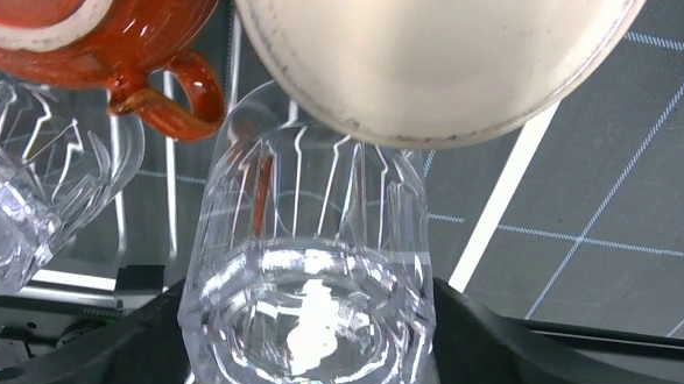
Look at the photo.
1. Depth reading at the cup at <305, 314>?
~11.4 cm.
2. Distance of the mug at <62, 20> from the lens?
~9.9 cm.
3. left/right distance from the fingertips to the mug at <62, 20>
5.3 cm left.
